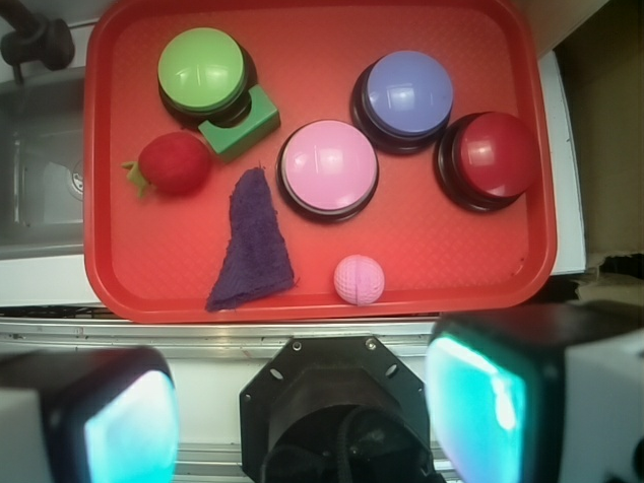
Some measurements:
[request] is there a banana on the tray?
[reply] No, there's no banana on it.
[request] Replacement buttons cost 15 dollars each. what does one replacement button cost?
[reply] 15 dollars
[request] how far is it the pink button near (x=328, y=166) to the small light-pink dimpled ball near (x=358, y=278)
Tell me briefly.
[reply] 89 mm
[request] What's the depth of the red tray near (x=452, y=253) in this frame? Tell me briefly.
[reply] Roughly 294 mm from the viewpoint.
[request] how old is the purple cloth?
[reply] can't tell from a photo
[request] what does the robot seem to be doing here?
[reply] It looks set up to pick up or press items on a tray, though nothing is gripped yet.
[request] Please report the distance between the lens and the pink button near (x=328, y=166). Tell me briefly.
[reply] About 259 mm.
